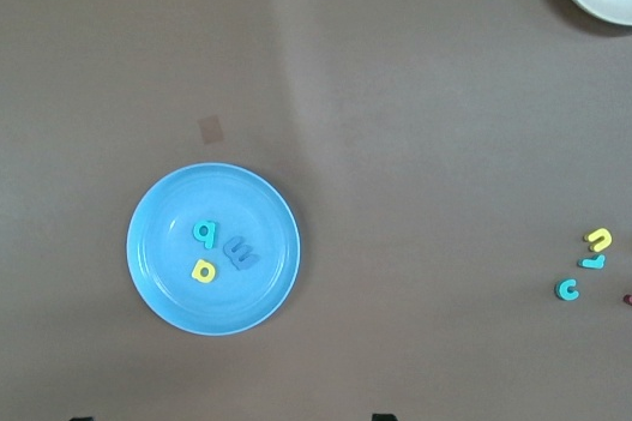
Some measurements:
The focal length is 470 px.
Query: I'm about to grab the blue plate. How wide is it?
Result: 19.6 cm
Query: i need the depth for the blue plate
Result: 54.8 cm
